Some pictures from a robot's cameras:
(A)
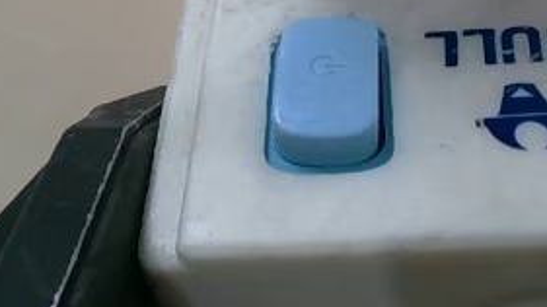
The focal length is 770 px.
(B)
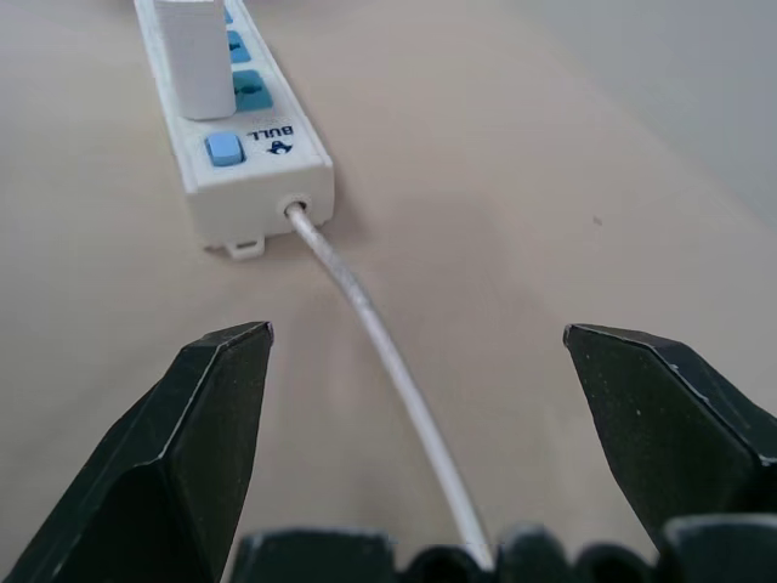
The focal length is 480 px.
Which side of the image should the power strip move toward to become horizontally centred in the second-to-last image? left
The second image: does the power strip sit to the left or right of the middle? left
